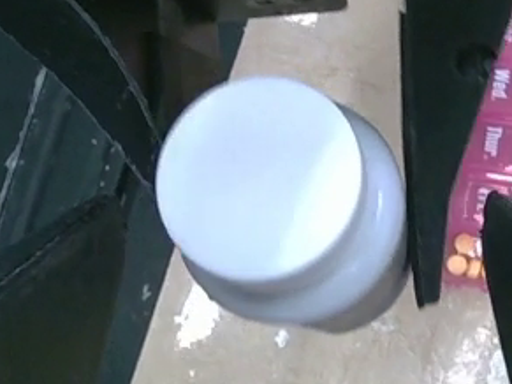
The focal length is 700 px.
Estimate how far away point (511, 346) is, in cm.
12.5
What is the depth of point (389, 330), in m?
0.358
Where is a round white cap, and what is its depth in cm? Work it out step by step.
Pixel: (261, 169)
Edges: (258, 78), (258, 284)
Apparent size = 284 - 78 = 206 px
Actual size ≈ 3.8 cm
Distance from the camera = focal length × actual size / apparent size = 700 × 3.8 / 206 = 12.9 cm
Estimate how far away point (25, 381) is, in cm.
9.6
